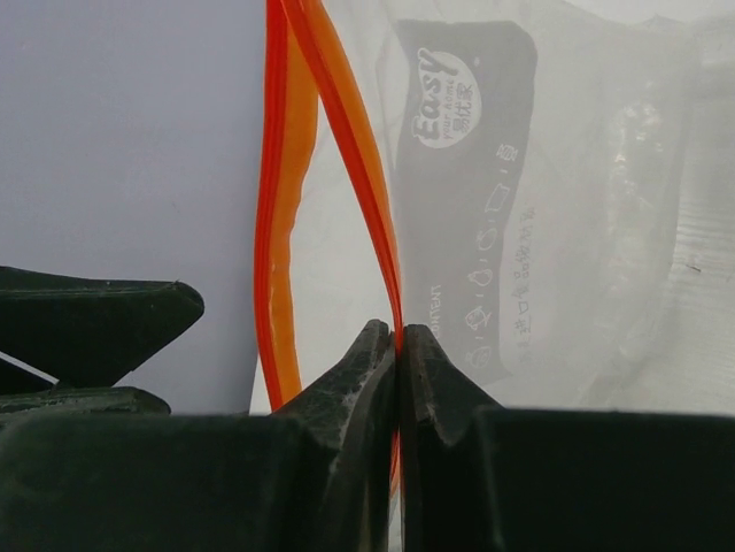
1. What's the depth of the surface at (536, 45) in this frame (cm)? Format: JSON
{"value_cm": 37.4}
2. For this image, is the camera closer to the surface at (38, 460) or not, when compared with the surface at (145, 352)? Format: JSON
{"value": true}
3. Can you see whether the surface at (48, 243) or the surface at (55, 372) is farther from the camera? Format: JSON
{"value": "surface at (48, 243)"}
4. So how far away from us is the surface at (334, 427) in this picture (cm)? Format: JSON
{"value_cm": 7.4}
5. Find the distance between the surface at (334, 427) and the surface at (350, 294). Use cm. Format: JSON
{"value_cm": 42.7}
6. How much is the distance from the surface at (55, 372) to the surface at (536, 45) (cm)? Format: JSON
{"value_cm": 37.6}
